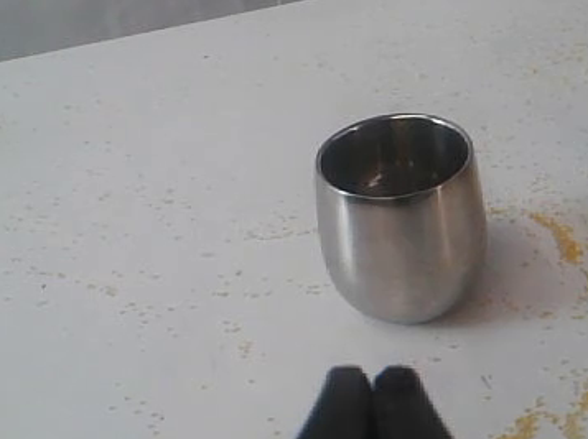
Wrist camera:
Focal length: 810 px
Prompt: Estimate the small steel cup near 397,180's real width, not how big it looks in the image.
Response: 2.7 inches

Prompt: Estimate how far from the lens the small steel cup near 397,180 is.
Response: 14.5 inches

